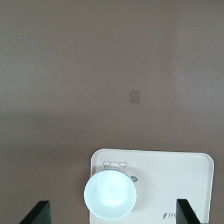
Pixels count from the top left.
### Guess how far the beige tray at x=181, y=176 is from the lens.
approximately 21.0in

### Would you say the white bowl at x=109, y=195 is wider than 10in? (Y/N)
N

### Estimate the distance that separates the white bowl at x=109, y=195 and the beige tray at x=181, y=176.
approximately 7.2in

